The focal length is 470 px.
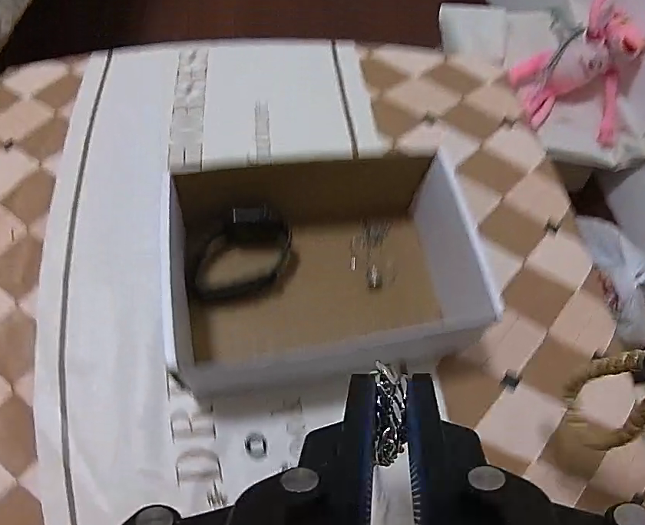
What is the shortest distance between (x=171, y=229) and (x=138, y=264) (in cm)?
7.6

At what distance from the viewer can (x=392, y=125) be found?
15.70 inches

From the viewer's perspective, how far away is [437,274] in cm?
32.0

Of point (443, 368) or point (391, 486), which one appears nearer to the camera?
point (391, 486)

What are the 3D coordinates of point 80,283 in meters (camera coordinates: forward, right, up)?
(0.299, -0.171, -0.014)

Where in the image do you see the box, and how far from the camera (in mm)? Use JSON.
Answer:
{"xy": [464, 234], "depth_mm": 275}

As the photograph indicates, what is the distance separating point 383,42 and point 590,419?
3.677 ft

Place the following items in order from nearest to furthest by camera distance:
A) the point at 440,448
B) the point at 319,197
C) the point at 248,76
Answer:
the point at 440,448 < the point at 319,197 < the point at 248,76

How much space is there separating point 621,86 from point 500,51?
10.73 inches

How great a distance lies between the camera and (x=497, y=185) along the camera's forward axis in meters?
0.383

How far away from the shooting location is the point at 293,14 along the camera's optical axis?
117.2cm

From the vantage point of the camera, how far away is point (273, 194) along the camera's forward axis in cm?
30.6

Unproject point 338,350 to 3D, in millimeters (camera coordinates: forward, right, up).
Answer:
(231, 7, -43)

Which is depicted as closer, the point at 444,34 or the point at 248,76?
the point at 248,76

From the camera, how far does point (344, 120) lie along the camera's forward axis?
0.395 m

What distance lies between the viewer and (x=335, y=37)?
114.4 centimetres

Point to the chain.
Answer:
[391, 419]

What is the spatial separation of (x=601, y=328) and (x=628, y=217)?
659 millimetres

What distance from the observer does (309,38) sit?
1128 millimetres
